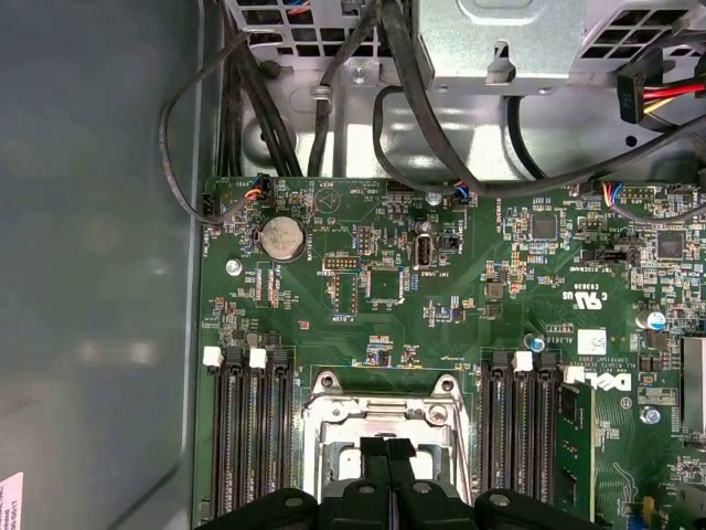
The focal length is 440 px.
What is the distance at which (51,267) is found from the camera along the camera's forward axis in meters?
0.115

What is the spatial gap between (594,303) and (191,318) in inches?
7.39

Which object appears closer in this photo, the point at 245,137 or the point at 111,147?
the point at 111,147

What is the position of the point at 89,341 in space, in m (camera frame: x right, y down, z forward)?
(-0.080, 0.022, 0.132)

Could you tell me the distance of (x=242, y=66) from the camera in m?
0.216

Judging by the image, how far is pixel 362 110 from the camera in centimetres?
22.5

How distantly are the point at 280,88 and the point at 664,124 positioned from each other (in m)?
0.182

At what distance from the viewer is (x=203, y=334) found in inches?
8.22

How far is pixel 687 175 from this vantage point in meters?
0.216

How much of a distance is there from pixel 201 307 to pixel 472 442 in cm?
14.2

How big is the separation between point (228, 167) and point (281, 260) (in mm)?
62

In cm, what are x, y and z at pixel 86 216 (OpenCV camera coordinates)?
(-8.0, -1.6, 12.9)

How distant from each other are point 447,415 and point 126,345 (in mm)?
135

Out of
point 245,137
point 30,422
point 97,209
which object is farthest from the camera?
point 245,137

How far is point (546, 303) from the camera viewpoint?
0.665 feet

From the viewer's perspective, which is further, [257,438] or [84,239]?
[257,438]

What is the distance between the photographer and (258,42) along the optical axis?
0.674 ft

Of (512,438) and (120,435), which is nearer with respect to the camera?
(120,435)

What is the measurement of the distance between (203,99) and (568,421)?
22.1 centimetres

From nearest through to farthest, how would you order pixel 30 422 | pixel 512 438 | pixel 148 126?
1. pixel 30 422
2. pixel 148 126
3. pixel 512 438

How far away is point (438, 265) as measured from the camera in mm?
206

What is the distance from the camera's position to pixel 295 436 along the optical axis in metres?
0.203

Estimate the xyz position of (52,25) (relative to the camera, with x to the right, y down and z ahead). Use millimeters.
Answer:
(-78, -64, 112)
